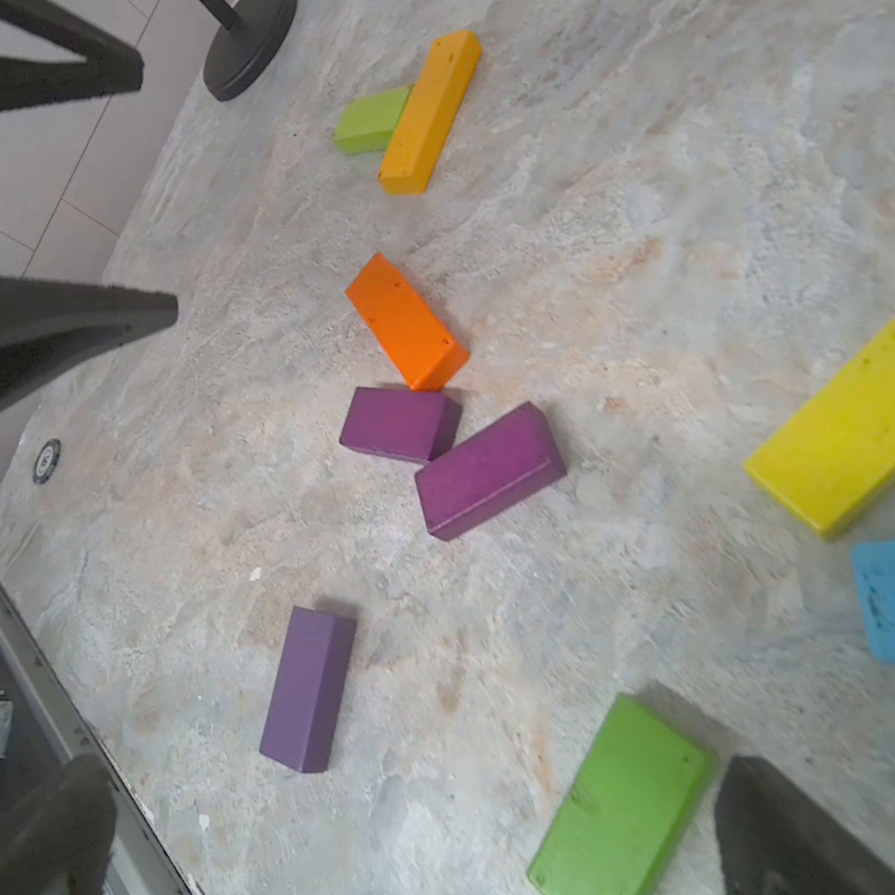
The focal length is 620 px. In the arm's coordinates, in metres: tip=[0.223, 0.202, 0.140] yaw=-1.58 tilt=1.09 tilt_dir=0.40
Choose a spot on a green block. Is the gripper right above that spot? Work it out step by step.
Green block: at (629, 800)
Spot straight below the gripper: (665, 787)
Offset right in the picture ≈ -0.011 m
Offset up in the picture ≈ -0.003 m
Picture right, in the arm's axes = (cos(yaw), sin(yaw)) = (cos(-1.58), sin(-1.58)) = (-0.009, -1.000)
Picture up, in the arm's axes = (-sin(yaw), cos(yaw)) = (1.000, -0.009)
Move = offset right * picture right + offset up * picture up = -0.011 * (-0.009, -1.000) + (-0.003) * (1.000, -0.009) = (-0.003, 0.011) m
Goal = tip + move = (0.223, 0.202) + (-0.003, 0.011) = (0.220, 0.213) m
Distance to move = sqrt((-0.003)^2 + 0.011^2) = 0.011 m
Lined up (within 0.02 m)? 0.011 < 0.02, so yes
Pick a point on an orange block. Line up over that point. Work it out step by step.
Orange block: at (426, 354)
Spot straight below the gripper: (665, 787)
Offset right in the picture ≈ -0.081 m
Offset up in the picture ≈ 0.168 m
Picture right, in the arm's axes = (cos(yaw), sin(yaw)) = (cos(-1.58), sin(-1.58)) = (-0.009, -1.000)
Picture up, in the arm's axes = (-sin(yaw), cos(yaw)) = (1.000, -0.009)
Move = offset right * picture right + offset up * picture up = -0.081 * (-0.009, -1.000) + 0.168 * (1.000, -0.009) = (0.169, 0.079) m
Goal = tip + move = (0.223, 0.202) + (0.169, 0.079) = (0.392, 0.281) m
Distance to move = sqrt(0.169^2 + 0.079^2) = 0.187 m
Lined up to begin with (within 0.02 m)? 0.187 >= 0.02, so no
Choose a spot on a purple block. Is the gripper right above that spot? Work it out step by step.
Purple block: at (506, 461)
Spot straight below the gripper: (665, 787)
Offset right in the picture ≈ -0.043 m
Offset up in the picture ≈ 0.108 m
Picture right, in the arm's axes = (cos(yaw), sin(yaw)) = (cos(-1.58), sin(-1.58)) = (-0.009, -1.000)
Picture up, in the arm's axes = (-sin(yaw), cos(yaw)) = (1.000, -0.009)
Move = offset right * picture right + offset up * picture up = -0.043 * (-0.009, -1.000) + 0.108 * (1.000, -0.009) = (0.108, 0.042) m
Goal = tip + move = (0.223, 0.202) + (0.108, 0.042) = (0.331, 0.244) m
Distance to move = sqrt(0.108^2 + 0.042^2) = 0.116 m
Lined up (within 0.02 m)? 0.116 >= 0.02, so no
